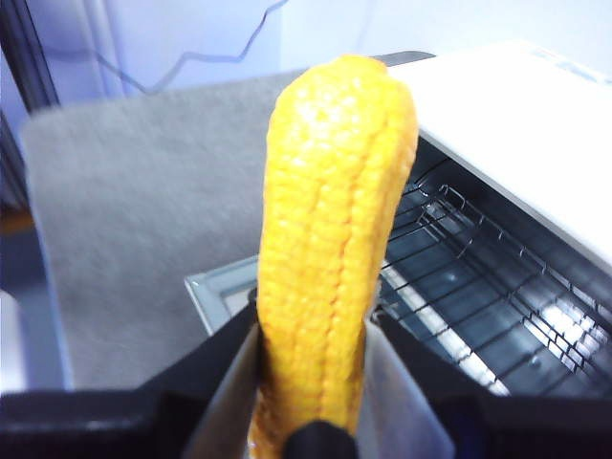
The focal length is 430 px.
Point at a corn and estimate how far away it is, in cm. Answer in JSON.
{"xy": [342, 133], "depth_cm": 9.4}
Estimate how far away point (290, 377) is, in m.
0.11
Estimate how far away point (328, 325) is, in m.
0.11
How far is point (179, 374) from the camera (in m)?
0.08
